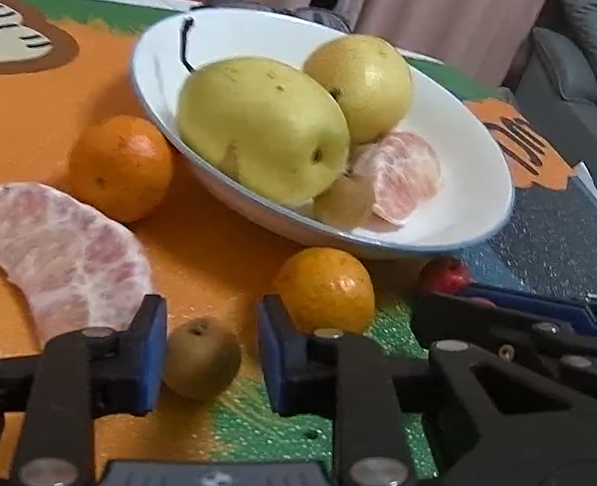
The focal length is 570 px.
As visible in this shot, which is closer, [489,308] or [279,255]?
[489,308]

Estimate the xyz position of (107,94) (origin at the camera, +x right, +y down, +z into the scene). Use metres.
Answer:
(-0.103, -0.080, 0.286)

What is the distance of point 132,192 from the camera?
20.3 centimetres

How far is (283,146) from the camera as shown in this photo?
0.680ft

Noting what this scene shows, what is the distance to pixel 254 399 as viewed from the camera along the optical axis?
0.615 ft

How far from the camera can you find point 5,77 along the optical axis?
0.264 m

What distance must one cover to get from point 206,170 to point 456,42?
5.966 feet

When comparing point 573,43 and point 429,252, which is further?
point 573,43

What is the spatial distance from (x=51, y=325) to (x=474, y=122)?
0.261 meters

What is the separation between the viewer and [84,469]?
0.062 metres

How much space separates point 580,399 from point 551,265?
26.0 centimetres

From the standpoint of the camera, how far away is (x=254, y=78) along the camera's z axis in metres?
0.211

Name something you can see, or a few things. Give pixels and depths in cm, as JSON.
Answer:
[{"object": "pomelo segment", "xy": [69, 249], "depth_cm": 18.0}, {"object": "small brown fruit", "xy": [201, 355], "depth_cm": 16.5}, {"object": "white bowl", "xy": [463, 155], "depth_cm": 31.3}]

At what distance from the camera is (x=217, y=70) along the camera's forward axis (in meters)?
0.219

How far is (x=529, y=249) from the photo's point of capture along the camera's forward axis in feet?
1.048

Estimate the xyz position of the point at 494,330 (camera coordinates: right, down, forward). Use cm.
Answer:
(5.9, 2.7, 16.1)

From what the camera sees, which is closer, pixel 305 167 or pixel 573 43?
pixel 305 167

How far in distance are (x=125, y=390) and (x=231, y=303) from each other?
0.116 m
